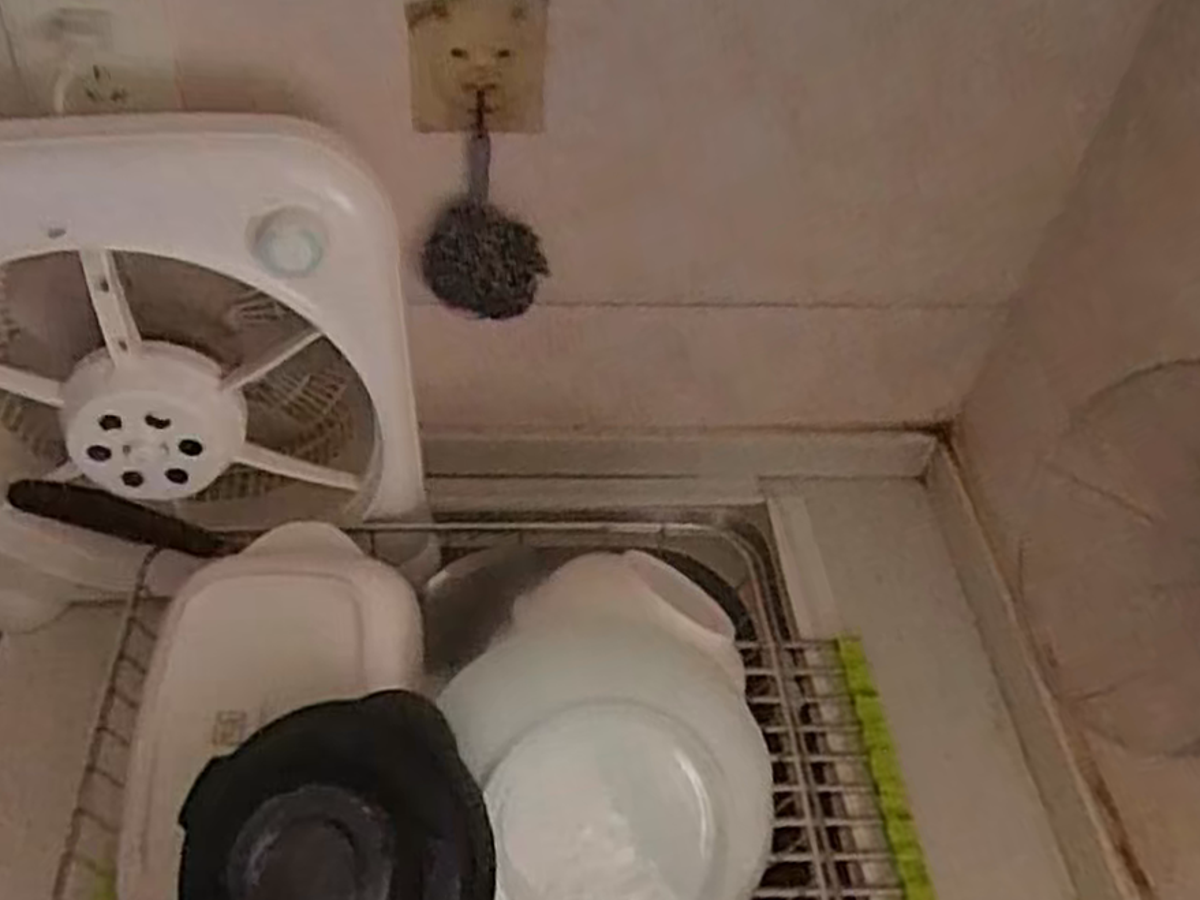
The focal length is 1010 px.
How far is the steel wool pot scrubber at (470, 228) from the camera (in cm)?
65.3
